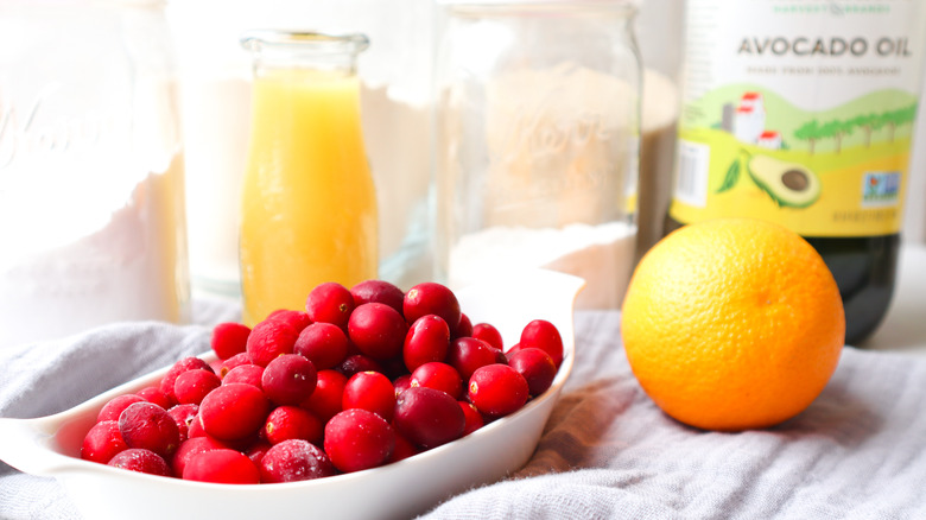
> How broad is the orange fruit at 733,323?
1. 0.080 metres
2. 0.041 metres
1
> Depth estimate for the orange fruit at 733,323, please.
1. 0.488 metres
2. 0.051 metres
3. 0.109 metres
4. 0.230 metres
1
> Hey, how wide's the glass juice bottle at 304,173?
1. 0.035 metres
2. 0.054 metres
3. 0.023 metres
2
> I need the length of the glass juice bottle at 304,173.
1. 0.120 metres
2. 0.432 metres
3. 0.228 metres
1
